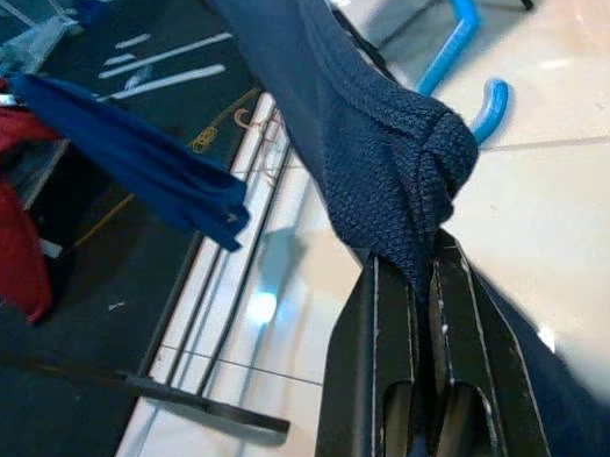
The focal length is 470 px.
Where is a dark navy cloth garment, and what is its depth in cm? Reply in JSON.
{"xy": [189, 191], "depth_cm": 90.1}
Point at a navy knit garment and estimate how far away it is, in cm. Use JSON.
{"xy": [388, 154], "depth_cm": 9.1}
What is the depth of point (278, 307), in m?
1.072
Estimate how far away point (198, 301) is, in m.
1.193
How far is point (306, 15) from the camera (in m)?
0.140
